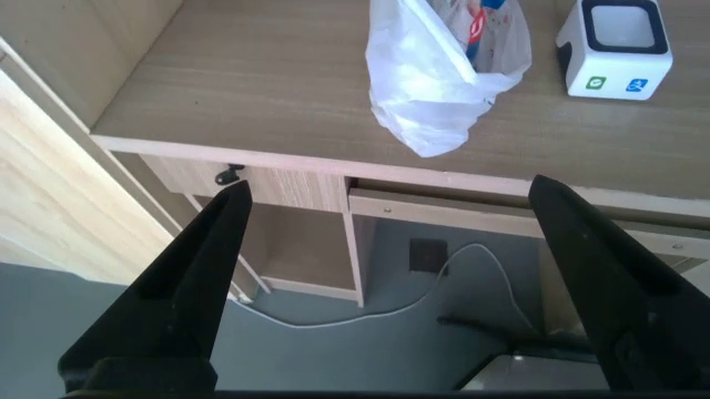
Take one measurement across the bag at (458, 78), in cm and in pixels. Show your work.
Real size: about 15.5 cm
Edge pixels: (371, 78), (520, 78)
Size in pixels = 520 - 371 = 149 px
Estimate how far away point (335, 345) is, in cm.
97.9
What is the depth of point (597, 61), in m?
0.404
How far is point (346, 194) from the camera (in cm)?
49.9
